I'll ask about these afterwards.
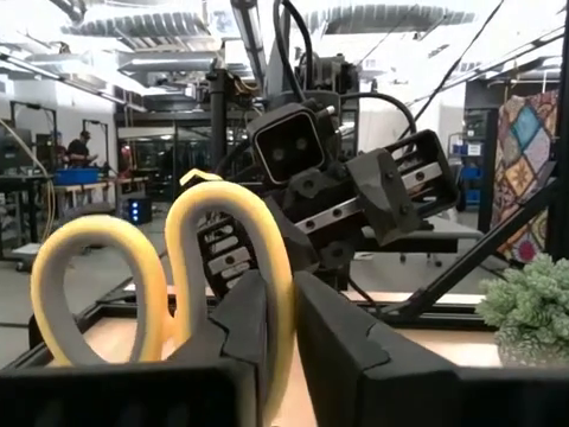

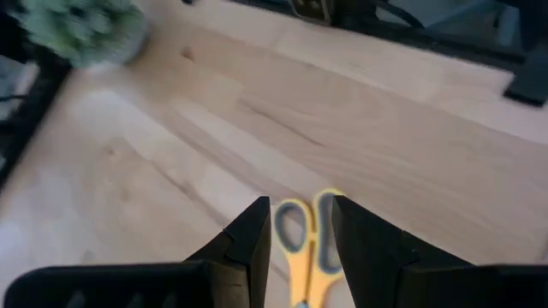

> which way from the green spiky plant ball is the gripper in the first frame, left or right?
Left
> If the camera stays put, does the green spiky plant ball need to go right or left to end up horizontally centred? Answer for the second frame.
Right
